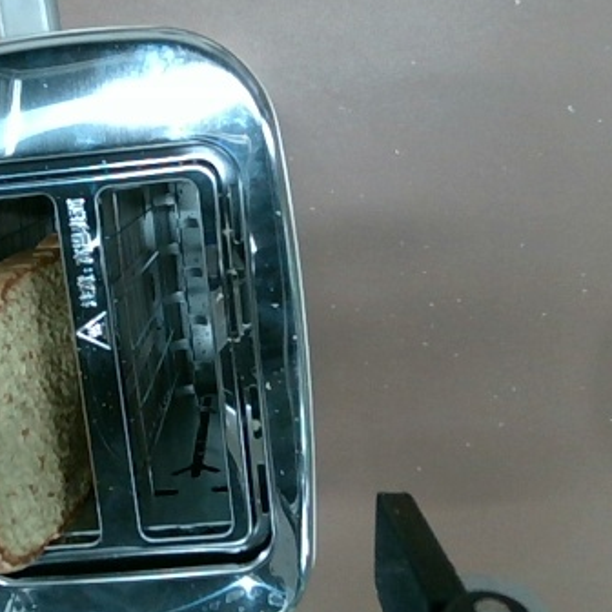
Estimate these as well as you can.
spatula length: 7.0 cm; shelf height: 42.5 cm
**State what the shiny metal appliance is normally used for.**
It is used for toasting bread.

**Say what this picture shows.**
A shiny metal toaster with a slice of bread in one slot sits on a brownish surface, seen from above.

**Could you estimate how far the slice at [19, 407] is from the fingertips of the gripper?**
10.9 cm in a straight line.

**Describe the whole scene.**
A polished metal toaster fills the left side of the view, with bread in its left slot and nothing in its right slot. The surface around it is a plain brownish colour with small pale specks. A dark gripper part pokes in at the bottom edge.

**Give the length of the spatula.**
7.0 cm

